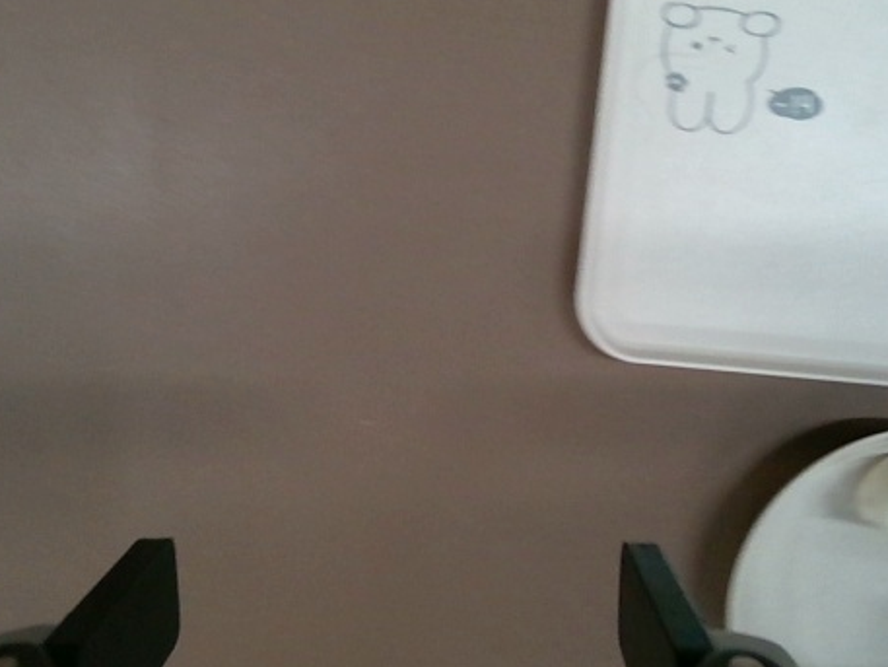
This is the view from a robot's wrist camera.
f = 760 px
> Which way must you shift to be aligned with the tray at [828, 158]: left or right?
right
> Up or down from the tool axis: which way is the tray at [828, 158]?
up
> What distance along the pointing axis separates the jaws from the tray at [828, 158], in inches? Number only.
9.3
